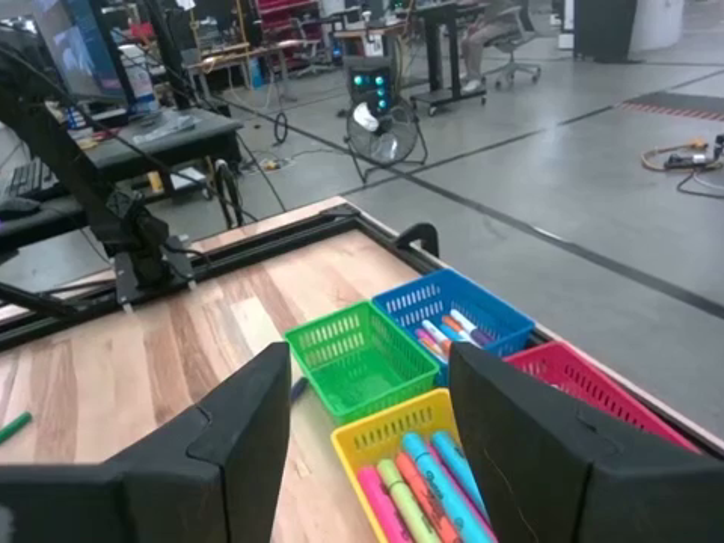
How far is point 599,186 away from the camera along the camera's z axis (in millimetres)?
2937

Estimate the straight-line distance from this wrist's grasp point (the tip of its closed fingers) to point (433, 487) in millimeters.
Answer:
319

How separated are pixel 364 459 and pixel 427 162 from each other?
133.75 inches

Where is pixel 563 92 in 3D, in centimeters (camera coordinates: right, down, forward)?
(185.1, -165.8, 466.7)

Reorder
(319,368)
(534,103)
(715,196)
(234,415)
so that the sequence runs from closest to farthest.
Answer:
(234,415), (319,368), (715,196), (534,103)

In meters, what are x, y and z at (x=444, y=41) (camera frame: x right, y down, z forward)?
(0.783, -2.229, 4.793)

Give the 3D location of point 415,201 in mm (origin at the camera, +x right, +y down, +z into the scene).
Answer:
(328, -442, 3118)

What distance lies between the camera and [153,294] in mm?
759

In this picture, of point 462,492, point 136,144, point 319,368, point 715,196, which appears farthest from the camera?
point 715,196

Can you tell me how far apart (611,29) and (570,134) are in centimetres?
190.6

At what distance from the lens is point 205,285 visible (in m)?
0.784

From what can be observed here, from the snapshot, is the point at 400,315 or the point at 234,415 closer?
the point at 234,415

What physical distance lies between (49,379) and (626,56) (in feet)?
18.747

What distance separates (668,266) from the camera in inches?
84.92

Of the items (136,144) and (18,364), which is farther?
(136,144)

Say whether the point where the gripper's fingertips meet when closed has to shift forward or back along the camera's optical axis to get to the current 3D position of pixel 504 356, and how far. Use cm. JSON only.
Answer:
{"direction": "forward", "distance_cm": 38.5}

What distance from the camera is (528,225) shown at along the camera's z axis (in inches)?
104.03

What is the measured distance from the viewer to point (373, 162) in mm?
3707

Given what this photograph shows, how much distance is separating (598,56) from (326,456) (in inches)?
221.56

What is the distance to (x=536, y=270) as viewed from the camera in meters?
2.270

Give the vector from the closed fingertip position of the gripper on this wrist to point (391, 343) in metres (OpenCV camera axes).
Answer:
(0.029, 0.059, 0.429)

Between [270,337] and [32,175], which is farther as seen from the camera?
[32,175]

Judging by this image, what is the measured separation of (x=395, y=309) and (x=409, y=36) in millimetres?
4503

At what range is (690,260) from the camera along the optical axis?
7.155 feet

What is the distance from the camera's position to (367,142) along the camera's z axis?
362.0 centimetres

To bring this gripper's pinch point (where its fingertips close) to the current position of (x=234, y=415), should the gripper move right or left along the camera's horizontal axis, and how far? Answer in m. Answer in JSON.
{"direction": "left", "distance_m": 0.020}

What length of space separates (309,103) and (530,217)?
10.796ft
